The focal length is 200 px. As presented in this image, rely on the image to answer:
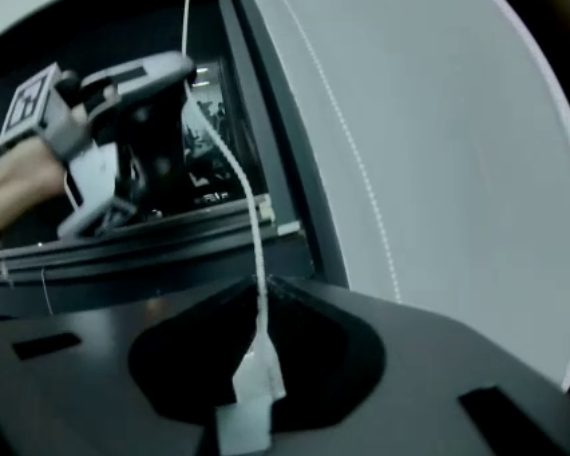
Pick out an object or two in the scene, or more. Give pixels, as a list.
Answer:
- white cord [258, 252]

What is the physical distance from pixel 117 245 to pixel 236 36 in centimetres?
41.3

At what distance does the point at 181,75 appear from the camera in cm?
13.3

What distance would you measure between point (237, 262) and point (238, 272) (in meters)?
0.013

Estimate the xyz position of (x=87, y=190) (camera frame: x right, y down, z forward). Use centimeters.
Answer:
(-13.8, -1.9, 10.2)

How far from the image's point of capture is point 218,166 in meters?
0.281

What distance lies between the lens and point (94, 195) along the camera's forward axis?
0.104 m

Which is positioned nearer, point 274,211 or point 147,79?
point 147,79

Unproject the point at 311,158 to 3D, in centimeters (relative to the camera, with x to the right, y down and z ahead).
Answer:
(3.7, -9.2, 26.2)

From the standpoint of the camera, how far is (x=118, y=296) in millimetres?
241

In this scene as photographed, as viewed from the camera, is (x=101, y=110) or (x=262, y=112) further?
(x=262, y=112)

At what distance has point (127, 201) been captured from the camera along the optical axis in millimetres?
132

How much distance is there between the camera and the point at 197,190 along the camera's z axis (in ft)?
0.900

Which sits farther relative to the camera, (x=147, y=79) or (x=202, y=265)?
(x=202, y=265)

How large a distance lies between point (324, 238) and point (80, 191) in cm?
25.9

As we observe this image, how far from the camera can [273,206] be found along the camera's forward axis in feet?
0.910

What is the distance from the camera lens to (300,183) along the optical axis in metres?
0.266

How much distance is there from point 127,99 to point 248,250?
0.229 m
